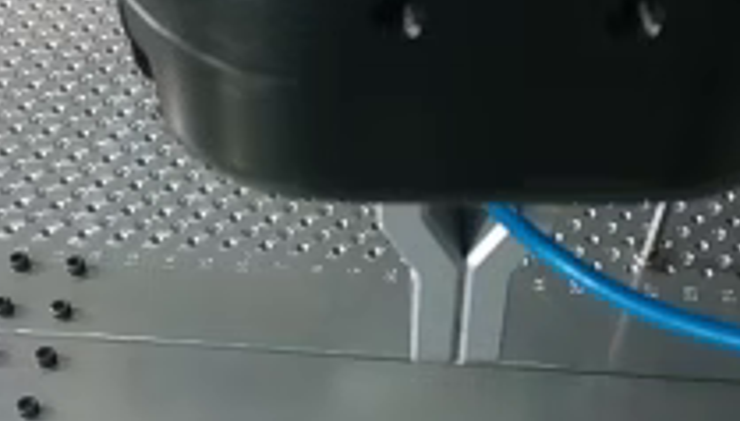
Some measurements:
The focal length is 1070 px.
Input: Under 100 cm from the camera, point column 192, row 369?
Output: yes
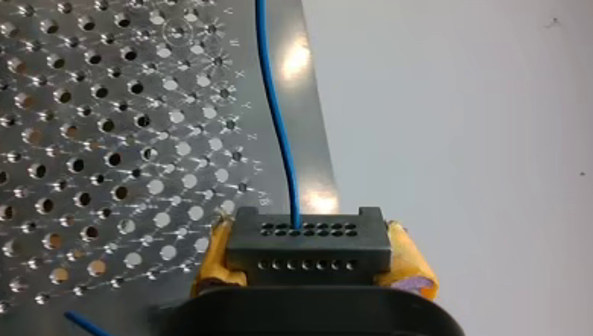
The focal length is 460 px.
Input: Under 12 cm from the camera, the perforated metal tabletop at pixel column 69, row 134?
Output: no
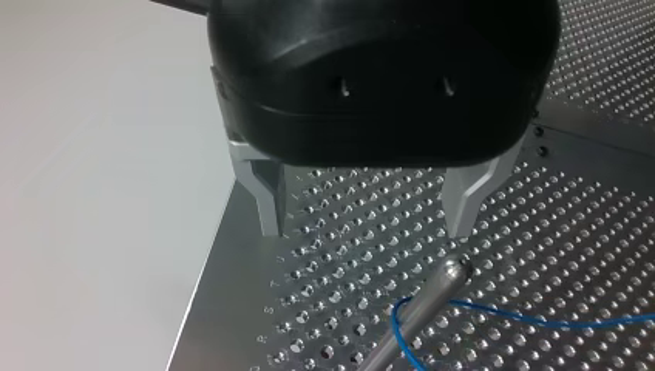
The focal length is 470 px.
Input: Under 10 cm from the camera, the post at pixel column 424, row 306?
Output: no
